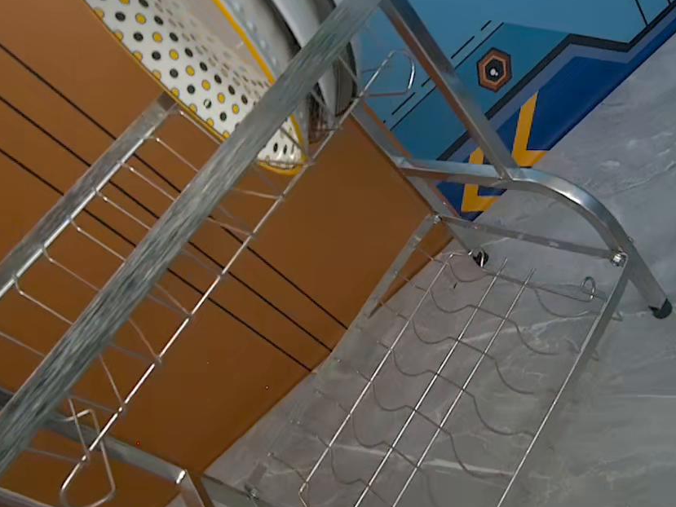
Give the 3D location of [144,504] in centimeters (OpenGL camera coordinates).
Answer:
(-23.6, -30.6, -79.9)

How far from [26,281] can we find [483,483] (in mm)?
493

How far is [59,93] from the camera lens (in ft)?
1.893

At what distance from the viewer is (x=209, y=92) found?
0.416 meters

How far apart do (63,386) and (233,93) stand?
0.239 m

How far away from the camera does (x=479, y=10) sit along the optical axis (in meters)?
0.582

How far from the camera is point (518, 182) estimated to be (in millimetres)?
383

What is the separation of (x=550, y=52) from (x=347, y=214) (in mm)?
302

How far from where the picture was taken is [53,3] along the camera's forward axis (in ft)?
1.782

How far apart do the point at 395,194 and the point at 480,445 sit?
0.306 metres

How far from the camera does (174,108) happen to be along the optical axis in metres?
0.447

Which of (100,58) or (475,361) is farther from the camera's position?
(100,58)

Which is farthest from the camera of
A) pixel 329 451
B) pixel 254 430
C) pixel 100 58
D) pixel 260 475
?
pixel 254 430

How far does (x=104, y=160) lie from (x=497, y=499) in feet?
1.244

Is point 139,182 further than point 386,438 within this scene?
Yes

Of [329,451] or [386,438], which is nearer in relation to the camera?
[386,438]

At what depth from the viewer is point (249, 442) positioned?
732 mm

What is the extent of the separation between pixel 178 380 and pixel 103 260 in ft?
0.546

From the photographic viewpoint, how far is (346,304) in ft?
2.365

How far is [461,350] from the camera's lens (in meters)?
0.547

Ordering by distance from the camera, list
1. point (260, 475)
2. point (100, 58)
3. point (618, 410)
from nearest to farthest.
point (618, 410), point (100, 58), point (260, 475)

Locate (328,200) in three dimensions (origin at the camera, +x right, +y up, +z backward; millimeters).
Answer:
(-5, 58, -658)

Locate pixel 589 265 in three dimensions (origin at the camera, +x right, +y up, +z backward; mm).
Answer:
(240, -11, -484)
